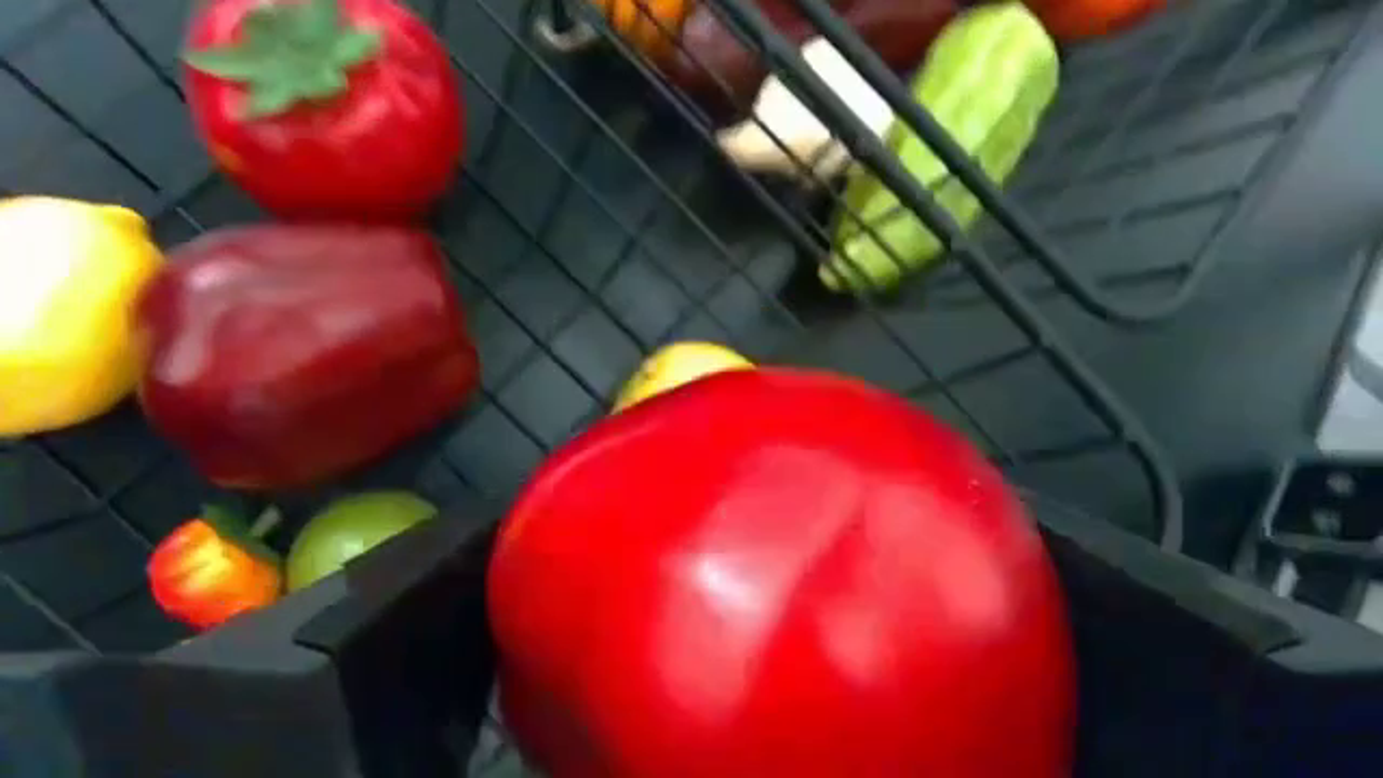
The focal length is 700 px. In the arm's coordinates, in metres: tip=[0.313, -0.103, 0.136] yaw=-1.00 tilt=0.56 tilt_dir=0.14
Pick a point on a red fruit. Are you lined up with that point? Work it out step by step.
Red fruit: pixel (781, 612)
Going straight down, the gripper lands at: (760, 517)
Gap right in the picture ≈ -0.013 m, ignoring height (the point only appears right of the landing spot because of the viewpoint)
Gap up in the picture ≈ -0.008 m
Picture right, in the arm's axes = (cos(yaw), sin(yaw)) = (cos(-1.00), sin(-1.00)) = (0.540, -0.841)
Picture up, in the arm's axes = (-sin(yaw), cos(yaw)) = (0.841, 0.540)
Move = gap right × picture right + gap up × picture up = -0.013 × (0.540, -0.841) + (-0.008) × (0.841, 0.540) = (-0.014, 0.007) m
New position = tip + move = (0.313, -0.103) + (-0.014, 0.007) = (0.299, -0.096) m
Length of the move = √((-0.014)² + 0.007²) = 0.016 m
Lined up (within 0.02 m)? 0.016 < 0.02, so yes
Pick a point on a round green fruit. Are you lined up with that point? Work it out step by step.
Round green fruit: pixel (361, 519)
Going straight down, the gripper lands at: (760, 517)
Gap right in the picture ≈ -0.076 m
Gap up in the picture ≈ -0.002 m
Picture right, in the arm's axes = (cos(yaw), sin(yaw)) = (cos(-1.00), sin(-1.00)) = (0.540, -0.841)
Picture up, in the arm's axes = (-sin(yaw), cos(yaw)) = (0.841, 0.540)
Move = gap right × picture right + gap up × picture up = -0.076 × (0.540, -0.841) + (-0.002) × (0.841, 0.540) = (-0.043, 0.063) m
New position = tip + move = (0.313, -0.103) + (-0.043, 0.063) = (0.270, -0.040) m
Length of the move = √((-0.043)² + 0.063²) = 0.076 m
Lined up (within 0.02 m)? 0.076 ≥ 0.02, so no
